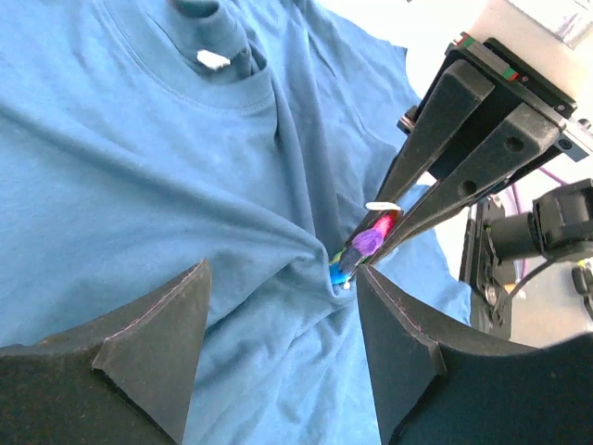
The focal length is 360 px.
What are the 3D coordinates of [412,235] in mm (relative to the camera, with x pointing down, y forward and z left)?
(5, 219, -68)

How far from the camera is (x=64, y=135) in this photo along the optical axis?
186 millimetres

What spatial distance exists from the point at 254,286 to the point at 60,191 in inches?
4.32

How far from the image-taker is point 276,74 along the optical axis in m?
0.31

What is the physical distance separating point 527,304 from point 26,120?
657mm

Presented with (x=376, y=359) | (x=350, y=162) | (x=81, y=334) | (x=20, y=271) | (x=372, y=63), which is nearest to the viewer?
(x=81, y=334)

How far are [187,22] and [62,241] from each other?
0.600 ft

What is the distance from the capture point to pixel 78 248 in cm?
17.7

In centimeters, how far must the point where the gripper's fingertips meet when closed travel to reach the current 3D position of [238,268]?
5.7

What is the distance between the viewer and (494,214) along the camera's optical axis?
1.847 ft

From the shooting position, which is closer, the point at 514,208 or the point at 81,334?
the point at 81,334

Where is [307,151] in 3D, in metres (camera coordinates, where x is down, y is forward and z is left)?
(-0.063, 0.304, -0.006)

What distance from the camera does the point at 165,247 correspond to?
0.652ft

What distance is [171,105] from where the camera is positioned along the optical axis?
237mm

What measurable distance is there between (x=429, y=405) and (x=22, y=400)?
68 mm

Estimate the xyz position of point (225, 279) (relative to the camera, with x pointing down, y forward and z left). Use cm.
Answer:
(2.9, 19.8, 4.0)

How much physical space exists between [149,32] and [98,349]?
0.24 meters

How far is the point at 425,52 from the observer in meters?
0.56

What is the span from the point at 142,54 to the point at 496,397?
26.1cm

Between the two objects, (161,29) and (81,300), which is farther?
(161,29)

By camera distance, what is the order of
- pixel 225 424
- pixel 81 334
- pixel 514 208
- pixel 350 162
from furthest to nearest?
pixel 514 208 → pixel 350 162 → pixel 225 424 → pixel 81 334

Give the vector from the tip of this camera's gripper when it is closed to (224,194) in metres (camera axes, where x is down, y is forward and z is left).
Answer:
(-0.037, 0.054, 0.035)

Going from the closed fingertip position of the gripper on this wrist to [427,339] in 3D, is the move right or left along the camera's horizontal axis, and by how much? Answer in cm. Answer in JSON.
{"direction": "right", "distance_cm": 3.3}

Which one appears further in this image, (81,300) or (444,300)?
(444,300)

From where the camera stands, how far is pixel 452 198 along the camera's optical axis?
0.20 metres

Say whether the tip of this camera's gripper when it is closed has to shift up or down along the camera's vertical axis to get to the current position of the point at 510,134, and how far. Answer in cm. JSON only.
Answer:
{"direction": "up", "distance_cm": 6.0}

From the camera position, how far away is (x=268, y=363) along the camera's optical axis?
0.23 metres
